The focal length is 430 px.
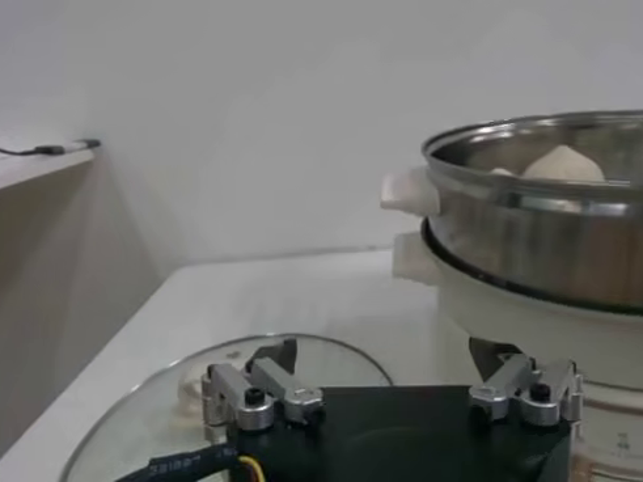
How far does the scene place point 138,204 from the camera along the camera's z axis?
2.392 ft

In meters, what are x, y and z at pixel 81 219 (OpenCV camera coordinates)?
(-0.393, -0.035, 0.747)

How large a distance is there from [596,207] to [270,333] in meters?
0.397

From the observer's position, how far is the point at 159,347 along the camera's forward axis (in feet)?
1.734

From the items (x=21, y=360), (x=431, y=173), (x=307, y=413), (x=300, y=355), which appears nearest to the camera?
(x=307, y=413)

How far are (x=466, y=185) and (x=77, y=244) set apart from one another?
70.7 centimetres

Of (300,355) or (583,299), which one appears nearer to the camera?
(583,299)

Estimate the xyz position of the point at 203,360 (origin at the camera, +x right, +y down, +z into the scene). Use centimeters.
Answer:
(-12.7, 13.0, 48.1)

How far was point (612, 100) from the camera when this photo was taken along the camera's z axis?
59.4 centimetres

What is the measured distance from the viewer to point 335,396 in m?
0.168

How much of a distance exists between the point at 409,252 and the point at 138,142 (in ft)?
1.662

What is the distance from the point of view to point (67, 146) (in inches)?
26.32

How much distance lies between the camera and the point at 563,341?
24.9cm

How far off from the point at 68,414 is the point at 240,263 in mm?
339

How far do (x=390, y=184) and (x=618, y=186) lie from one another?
0.175 meters

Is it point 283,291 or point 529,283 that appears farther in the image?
point 283,291

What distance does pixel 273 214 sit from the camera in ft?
2.351

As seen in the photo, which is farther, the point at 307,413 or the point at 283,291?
the point at 283,291

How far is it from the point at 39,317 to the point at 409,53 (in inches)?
30.95

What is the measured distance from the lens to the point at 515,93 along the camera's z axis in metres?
0.613

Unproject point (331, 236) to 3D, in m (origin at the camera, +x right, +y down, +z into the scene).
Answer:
(0.020, -0.008, 0.723)

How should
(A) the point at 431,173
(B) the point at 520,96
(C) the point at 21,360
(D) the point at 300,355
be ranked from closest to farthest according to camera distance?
(A) the point at 431,173 < (D) the point at 300,355 < (B) the point at 520,96 < (C) the point at 21,360

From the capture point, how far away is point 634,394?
0.778 feet
